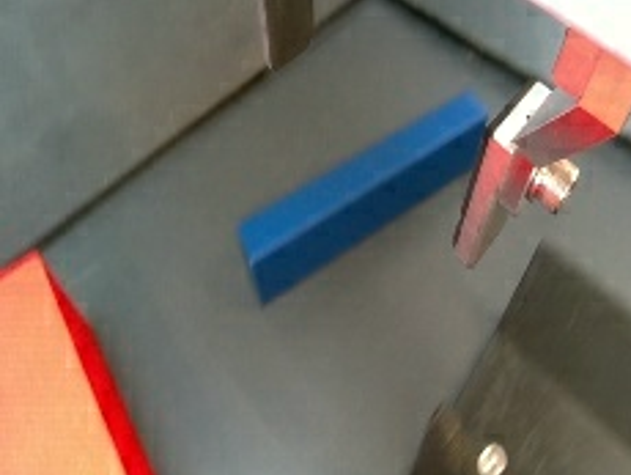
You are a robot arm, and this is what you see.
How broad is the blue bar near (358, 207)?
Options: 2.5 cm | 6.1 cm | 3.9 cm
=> 3.9 cm
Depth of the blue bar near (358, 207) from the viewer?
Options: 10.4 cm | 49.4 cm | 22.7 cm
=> 22.7 cm
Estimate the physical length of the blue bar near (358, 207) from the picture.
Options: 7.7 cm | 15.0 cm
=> 15.0 cm
